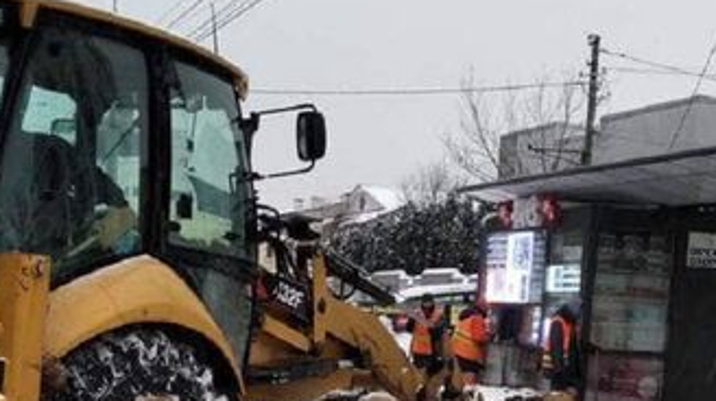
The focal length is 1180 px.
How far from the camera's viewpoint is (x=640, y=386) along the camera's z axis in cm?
1281

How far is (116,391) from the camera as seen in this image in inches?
196

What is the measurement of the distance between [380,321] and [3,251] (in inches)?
129

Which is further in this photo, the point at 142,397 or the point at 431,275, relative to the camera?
the point at 431,275

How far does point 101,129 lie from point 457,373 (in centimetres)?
417

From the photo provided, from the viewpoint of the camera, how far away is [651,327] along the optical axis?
508 inches

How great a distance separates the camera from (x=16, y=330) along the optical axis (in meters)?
4.56

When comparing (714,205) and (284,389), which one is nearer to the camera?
(284,389)

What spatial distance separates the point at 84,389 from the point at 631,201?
9325 millimetres

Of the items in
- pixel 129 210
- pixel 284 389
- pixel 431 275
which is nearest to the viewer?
pixel 129 210

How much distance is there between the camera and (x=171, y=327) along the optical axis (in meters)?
5.39

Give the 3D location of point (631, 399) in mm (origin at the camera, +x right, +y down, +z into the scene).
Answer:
(2921, 2143, 12778)

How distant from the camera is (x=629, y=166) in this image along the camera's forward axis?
1097cm

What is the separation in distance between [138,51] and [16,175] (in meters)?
0.94

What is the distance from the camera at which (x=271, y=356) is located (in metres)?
6.99

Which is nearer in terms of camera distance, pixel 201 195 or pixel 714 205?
pixel 201 195

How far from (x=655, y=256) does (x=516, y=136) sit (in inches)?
1033

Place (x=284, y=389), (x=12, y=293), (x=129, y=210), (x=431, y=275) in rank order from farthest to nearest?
(x=431, y=275) > (x=284, y=389) > (x=129, y=210) > (x=12, y=293)

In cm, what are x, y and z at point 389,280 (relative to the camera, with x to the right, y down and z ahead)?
(84, 216, 3200)

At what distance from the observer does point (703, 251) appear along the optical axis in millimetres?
12923

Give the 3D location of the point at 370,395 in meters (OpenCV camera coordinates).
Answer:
(0.07, 1.26, 7.58)

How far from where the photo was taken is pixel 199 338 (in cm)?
552

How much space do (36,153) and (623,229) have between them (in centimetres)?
856
